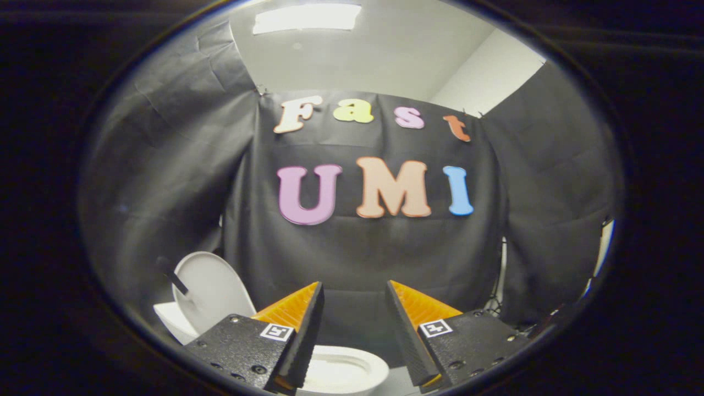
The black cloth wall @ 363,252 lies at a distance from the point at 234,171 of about 70 cm.
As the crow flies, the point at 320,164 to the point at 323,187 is 12 cm.
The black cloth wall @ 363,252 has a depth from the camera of 61 cm.
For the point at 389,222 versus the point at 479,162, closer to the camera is the point at 389,222.
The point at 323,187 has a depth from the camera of 67 cm.
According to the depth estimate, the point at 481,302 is 59 cm from the camera.
